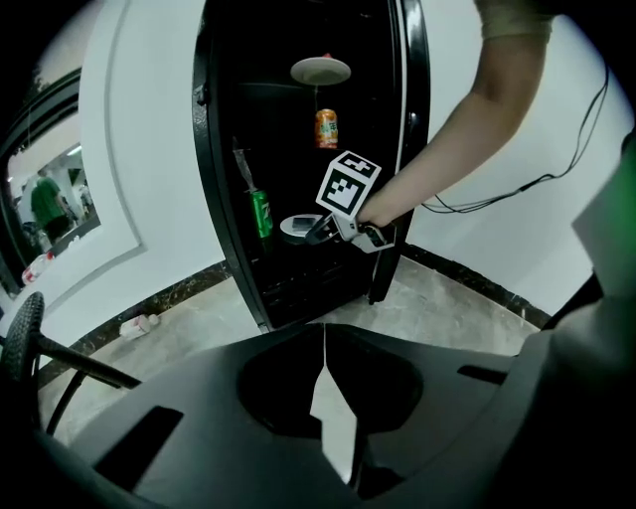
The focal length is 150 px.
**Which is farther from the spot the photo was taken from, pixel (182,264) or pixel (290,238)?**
pixel (182,264)

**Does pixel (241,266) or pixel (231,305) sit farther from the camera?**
pixel (231,305)

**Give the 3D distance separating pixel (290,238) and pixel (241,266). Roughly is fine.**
0.14 m

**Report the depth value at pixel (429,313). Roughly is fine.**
0.46 m

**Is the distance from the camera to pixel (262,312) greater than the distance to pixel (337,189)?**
yes

